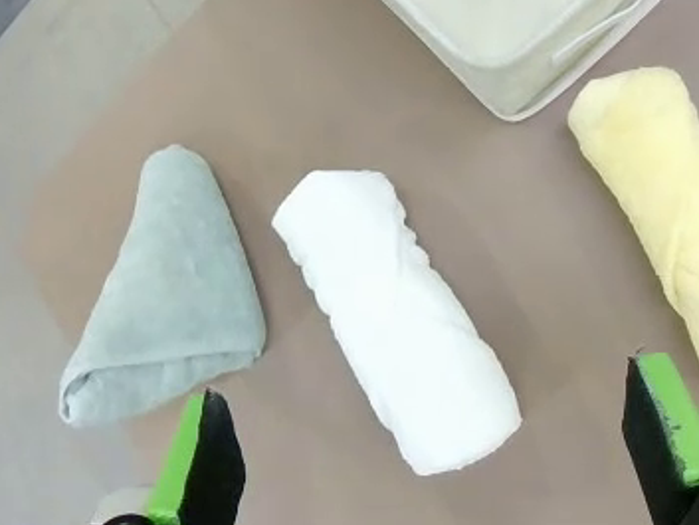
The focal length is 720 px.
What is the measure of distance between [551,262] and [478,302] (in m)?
0.06

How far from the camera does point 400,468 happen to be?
512 mm

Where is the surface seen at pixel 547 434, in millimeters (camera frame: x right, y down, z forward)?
(142, 126, 498)

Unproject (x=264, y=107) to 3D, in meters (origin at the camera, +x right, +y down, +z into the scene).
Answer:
(-0.065, -0.116, 0.532)

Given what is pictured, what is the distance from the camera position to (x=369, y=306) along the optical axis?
455 millimetres

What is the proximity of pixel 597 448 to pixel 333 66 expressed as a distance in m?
0.34

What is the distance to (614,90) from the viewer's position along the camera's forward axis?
1.437 feet

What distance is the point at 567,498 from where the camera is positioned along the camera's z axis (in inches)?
19.50

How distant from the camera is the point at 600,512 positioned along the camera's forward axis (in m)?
0.49

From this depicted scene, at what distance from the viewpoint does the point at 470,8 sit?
0.51 m

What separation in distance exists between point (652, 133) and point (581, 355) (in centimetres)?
16.8

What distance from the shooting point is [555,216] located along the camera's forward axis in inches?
19.75

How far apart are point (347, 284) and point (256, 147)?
0.463 ft

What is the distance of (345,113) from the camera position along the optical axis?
52.3 cm

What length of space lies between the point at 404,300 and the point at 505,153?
13.9 centimetres

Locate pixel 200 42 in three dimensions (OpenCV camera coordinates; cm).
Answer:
(-11.8, -17.2, 54.0)

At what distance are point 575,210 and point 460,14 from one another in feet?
0.55

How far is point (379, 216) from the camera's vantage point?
470 millimetres
